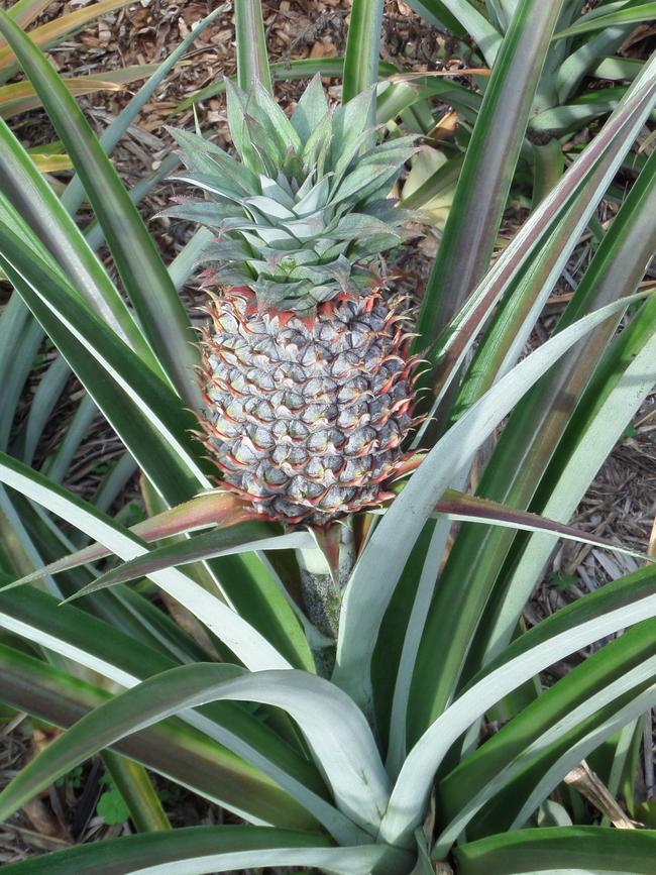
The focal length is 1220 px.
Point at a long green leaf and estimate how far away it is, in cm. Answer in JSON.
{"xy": [422, 505], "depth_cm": 66.3}
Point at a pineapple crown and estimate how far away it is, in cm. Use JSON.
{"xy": [294, 196], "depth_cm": 73.5}
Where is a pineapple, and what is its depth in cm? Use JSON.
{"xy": [301, 304], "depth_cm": 71.0}
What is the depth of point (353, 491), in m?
0.749
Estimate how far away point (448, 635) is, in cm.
82.7
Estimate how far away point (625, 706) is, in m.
0.753
